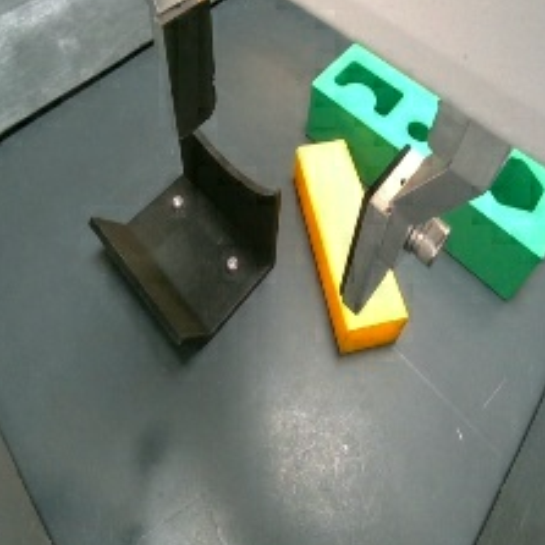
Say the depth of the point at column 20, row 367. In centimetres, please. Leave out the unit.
29.1
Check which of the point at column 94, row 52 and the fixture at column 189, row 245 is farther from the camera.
point at column 94, row 52
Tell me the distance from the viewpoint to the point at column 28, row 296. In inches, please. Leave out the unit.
12.5
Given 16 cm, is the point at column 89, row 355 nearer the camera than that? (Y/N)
N.
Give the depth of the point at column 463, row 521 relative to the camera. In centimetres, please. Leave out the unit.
26.7
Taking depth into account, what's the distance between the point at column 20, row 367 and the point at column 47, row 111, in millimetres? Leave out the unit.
238
